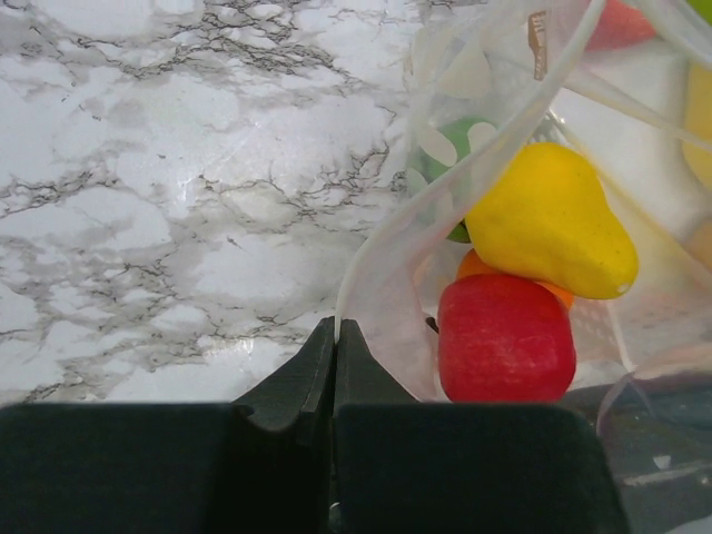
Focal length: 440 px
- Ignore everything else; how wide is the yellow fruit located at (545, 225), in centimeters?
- The width of the yellow fruit located at (545, 225) is 8cm.
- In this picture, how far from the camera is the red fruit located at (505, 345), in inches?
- The camera sees the red fruit located at (505, 345) at a depth of 8in.
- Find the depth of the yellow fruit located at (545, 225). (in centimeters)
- From the viewpoint of this photo, the yellow fruit located at (545, 225) is 20cm away.
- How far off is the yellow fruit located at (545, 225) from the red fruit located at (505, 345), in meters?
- As the crow flies, the red fruit located at (505, 345) to the yellow fruit located at (545, 225) is 0.06m.
